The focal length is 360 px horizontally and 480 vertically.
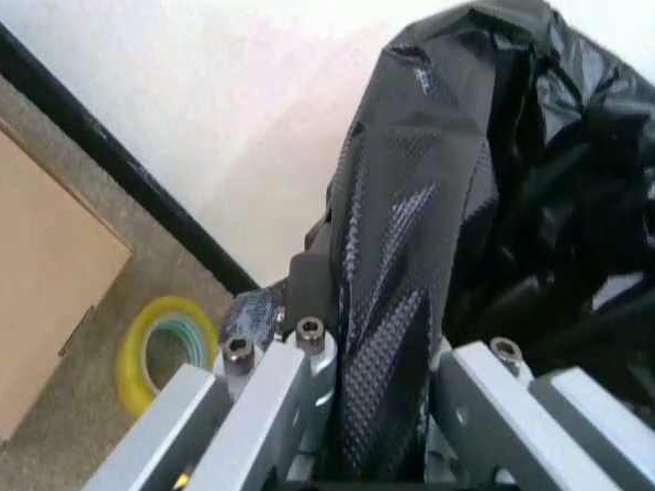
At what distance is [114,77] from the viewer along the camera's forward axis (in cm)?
39.8

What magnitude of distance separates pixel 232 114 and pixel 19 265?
9.24 inches

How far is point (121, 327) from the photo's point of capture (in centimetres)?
44.8

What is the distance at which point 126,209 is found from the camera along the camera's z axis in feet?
1.591

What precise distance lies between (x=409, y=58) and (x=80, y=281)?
0.388 meters

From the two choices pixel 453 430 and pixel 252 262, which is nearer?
pixel 453 430

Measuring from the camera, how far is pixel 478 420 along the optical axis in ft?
0.245

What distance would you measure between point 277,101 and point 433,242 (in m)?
0.313

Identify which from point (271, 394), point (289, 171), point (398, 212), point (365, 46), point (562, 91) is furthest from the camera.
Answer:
point (289, 171)

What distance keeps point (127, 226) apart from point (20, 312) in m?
0.177

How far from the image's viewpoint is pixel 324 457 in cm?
8.9

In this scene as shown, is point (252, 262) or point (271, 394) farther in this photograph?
point (252, 262)

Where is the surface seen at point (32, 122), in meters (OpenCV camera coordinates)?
(-0.367, -0.115, 0.426)

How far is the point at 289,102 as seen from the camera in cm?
37.1

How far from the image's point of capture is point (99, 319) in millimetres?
431

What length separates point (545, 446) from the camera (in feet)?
0.201

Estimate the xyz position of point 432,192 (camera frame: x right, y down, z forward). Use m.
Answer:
(0.028, -0.011, 0.095)

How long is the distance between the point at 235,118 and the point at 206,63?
0.052 m

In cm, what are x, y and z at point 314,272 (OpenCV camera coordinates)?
(-0.4, 0.6, 10.6)

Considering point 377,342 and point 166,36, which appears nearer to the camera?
point 377,342

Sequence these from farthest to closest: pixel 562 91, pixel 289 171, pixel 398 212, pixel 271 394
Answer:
1. pixel 289 171
2. pixel 562 91
3. pixel 398 212
4. pixel 271 394

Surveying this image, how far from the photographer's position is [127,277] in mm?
469

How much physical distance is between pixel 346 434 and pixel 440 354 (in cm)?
2.8
